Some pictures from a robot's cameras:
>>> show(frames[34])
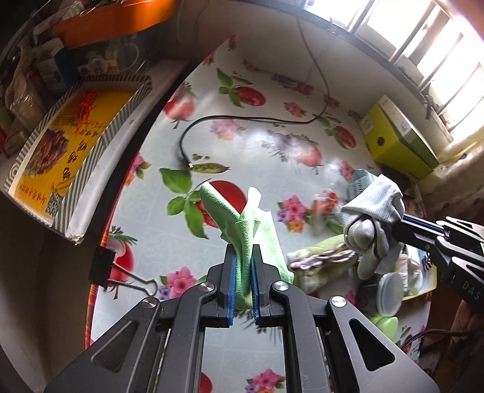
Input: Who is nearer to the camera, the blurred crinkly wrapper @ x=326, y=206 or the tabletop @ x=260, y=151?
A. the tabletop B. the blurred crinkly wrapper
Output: B. the blurred crinkly wrapper
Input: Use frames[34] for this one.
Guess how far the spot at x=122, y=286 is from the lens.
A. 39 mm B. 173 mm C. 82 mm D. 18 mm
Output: B. 173 mm
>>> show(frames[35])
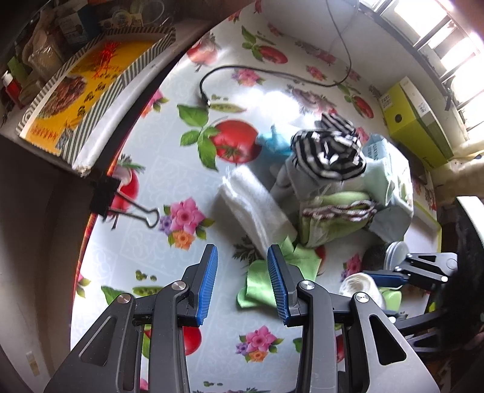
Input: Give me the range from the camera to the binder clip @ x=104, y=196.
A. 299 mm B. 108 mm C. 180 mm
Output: C. 180 mm
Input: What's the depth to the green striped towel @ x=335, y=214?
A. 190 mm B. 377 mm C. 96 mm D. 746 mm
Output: A. 190 mm
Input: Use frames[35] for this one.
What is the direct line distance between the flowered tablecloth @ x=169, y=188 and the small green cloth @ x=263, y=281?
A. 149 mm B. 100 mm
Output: A. 149 mm
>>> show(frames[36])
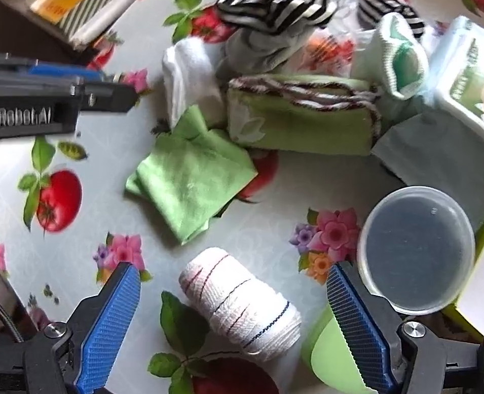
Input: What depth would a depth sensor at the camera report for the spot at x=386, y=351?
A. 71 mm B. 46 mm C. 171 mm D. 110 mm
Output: A. 71 mm
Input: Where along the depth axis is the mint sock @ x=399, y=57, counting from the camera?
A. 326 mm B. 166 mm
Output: B. 166 mm
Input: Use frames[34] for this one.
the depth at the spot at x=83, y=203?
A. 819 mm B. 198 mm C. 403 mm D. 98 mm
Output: B. 198 mm
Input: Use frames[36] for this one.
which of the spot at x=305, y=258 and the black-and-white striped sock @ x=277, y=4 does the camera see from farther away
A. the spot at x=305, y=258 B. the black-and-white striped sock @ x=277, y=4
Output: A. the spot at x=305, y=258
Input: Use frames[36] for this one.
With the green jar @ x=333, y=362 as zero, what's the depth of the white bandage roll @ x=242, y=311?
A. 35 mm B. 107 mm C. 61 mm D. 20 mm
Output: A. 35 mm
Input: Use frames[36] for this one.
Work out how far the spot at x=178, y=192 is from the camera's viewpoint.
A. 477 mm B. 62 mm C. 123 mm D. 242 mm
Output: D. 242 mm
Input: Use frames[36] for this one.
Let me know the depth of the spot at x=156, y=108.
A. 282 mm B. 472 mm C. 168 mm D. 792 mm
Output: A. 282 mm
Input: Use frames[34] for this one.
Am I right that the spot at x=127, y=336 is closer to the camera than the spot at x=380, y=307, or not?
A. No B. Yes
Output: B. Yes
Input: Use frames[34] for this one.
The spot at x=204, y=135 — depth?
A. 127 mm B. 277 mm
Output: B. 277 mm
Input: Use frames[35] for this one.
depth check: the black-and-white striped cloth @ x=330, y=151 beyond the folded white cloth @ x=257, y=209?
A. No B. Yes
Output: A. No
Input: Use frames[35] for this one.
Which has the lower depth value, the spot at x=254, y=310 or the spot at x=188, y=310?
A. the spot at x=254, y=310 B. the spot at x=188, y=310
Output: B. the spot at x=188, y=310
